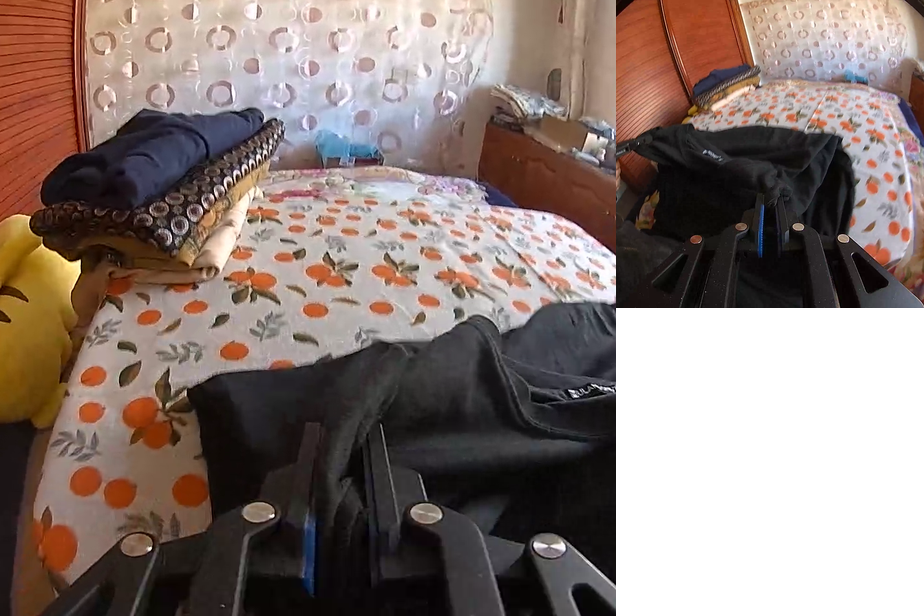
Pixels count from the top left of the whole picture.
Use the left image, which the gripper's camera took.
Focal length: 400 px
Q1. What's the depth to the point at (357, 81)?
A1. around 187.3 cm

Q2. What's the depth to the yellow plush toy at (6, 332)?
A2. around 41.0 cm

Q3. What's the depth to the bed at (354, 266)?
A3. around 38.6 cm

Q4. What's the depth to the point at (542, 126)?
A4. around 164.7 cm

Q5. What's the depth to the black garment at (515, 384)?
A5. around 16.7 cm

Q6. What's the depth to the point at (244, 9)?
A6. around 155.7 cm

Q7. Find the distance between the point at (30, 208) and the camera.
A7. around 74.8 cm

